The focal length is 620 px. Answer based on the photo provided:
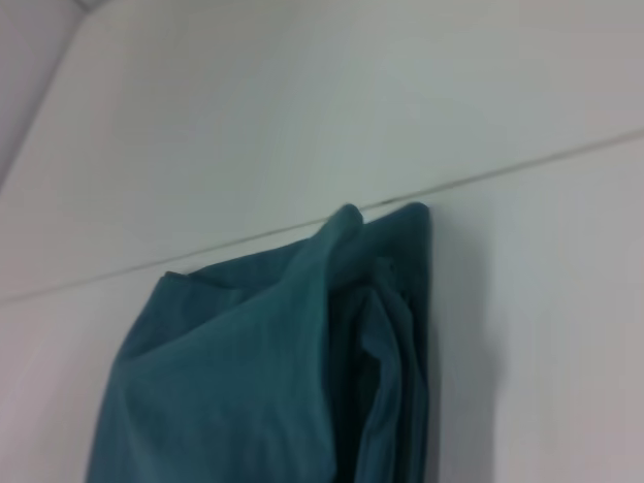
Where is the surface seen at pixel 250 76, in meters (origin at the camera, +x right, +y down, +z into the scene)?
(-0.076, -0.174, 0.662)

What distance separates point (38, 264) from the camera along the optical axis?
2.425 feet

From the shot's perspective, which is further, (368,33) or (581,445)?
(368,33)

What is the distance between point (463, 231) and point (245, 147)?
0.907ft

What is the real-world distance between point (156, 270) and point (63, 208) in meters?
0.264

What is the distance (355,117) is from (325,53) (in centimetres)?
11.1

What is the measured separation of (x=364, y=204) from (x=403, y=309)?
0.401 feet

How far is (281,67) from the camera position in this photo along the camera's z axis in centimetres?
63.2

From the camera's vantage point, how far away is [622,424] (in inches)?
11.26

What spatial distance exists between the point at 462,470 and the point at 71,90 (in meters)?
0.884

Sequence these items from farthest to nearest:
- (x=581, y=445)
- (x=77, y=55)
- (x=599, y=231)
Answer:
(x=77, y=55) → (x=599, y=231) → (x=581, y=445)

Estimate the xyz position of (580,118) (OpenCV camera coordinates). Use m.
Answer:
(0.157, -0.075, 0.382)

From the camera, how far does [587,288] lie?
1.072ft

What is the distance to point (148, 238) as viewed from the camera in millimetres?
622

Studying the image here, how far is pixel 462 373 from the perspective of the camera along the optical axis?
344 millimetres

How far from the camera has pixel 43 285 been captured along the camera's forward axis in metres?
0.705

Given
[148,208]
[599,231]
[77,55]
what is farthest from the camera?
[77,55]

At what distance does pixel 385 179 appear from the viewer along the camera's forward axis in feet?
1.506

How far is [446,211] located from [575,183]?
81mm

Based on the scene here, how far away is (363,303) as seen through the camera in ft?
1.158

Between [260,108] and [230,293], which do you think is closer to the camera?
[230,293]

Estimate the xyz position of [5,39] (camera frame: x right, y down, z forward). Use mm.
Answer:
(-509, -325, 1020)
